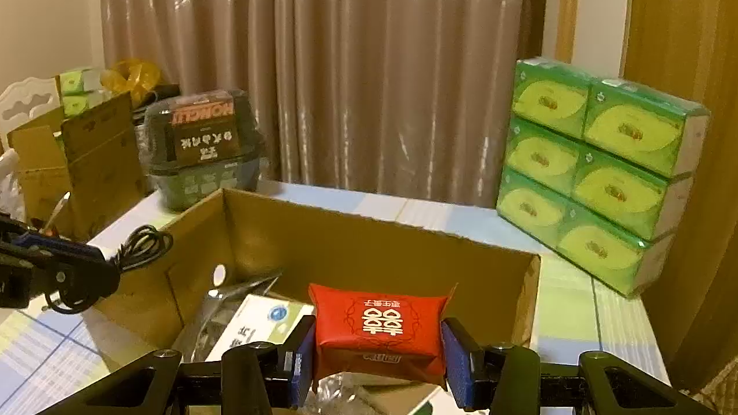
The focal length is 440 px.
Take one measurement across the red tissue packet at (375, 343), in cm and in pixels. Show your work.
True size ≈ 2.6 cm
Edges: (373, 374), (379, 293)
Size in pixels = √((379 − 373)² + (374 − 293)²) = 81 px
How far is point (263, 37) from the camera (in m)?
1.366
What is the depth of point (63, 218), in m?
1.001
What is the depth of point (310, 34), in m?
1.361
